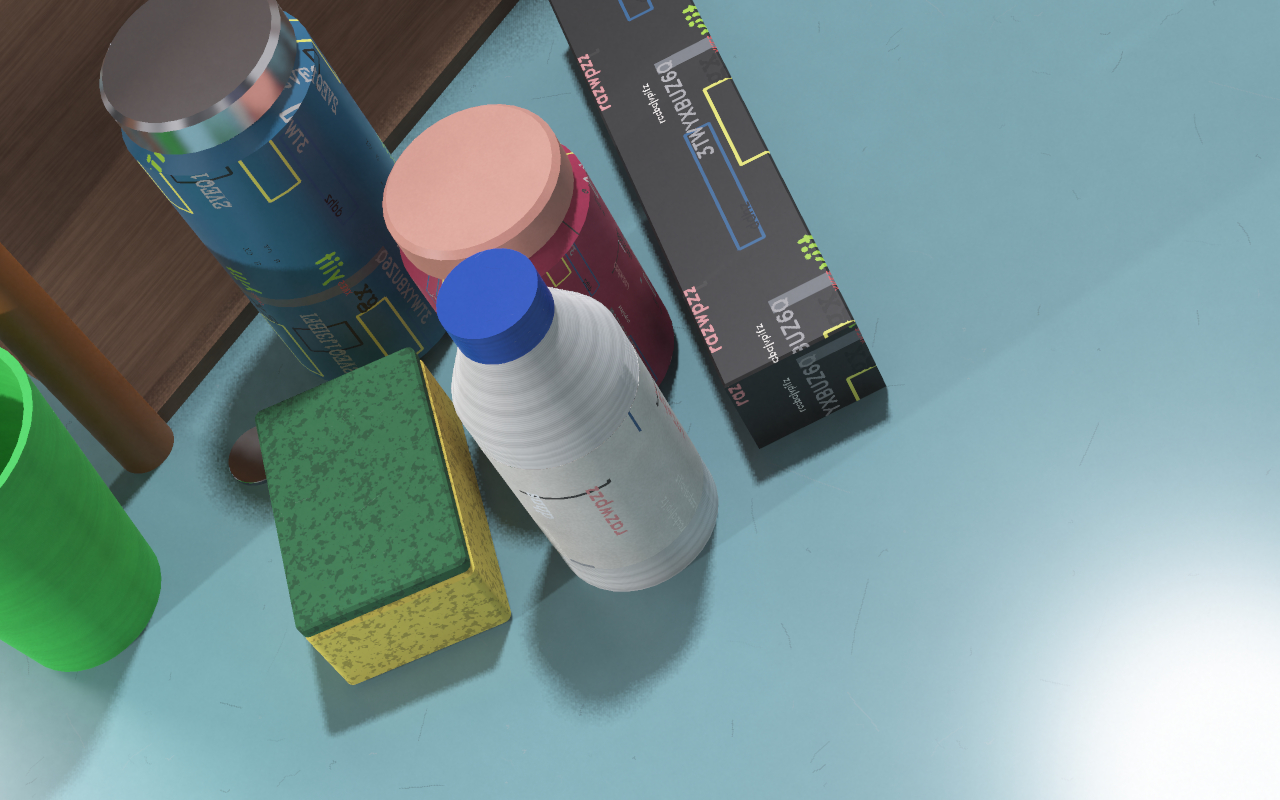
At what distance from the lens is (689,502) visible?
78.1 cm

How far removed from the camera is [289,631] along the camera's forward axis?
2.730 ft

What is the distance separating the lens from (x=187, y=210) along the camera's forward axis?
0.799m

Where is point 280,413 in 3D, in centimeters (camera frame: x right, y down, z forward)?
(-11.5, 0.4, 82.9)

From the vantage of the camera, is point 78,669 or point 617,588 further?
point 78,669

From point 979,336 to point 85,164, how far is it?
36.1 cm

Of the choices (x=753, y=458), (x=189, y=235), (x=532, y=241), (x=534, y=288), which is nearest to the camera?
(x=534, y=288)

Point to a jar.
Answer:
[270, 173]

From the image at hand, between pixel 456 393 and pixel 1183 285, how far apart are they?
22.5cm

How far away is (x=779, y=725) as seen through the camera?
29.71 inches

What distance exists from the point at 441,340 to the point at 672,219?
4.01 inches

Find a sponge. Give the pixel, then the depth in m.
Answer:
(380, 518), 0.793 m

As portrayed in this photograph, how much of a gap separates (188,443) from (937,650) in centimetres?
28.4

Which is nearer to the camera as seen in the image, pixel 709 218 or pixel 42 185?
pixel 709 218

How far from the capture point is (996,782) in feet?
2.370

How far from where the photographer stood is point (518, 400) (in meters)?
0.721

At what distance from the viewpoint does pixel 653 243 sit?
0.867 meters

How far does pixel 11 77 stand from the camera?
101.1cm

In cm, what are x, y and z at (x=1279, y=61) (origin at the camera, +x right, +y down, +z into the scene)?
(20.2, -10.7, 82.1)
